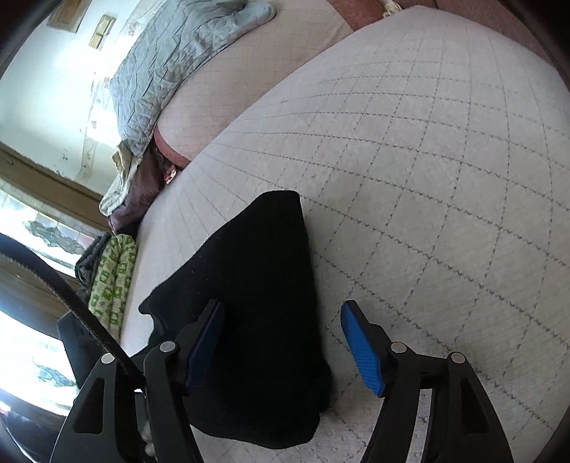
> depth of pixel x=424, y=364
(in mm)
63 mm
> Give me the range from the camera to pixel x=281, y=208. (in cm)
15.4 cm
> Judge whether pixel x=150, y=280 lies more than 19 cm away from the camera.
yep
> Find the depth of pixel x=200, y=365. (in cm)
7.7 cm
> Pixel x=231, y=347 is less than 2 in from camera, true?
nope
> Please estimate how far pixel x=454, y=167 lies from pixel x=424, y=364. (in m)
0.122 m
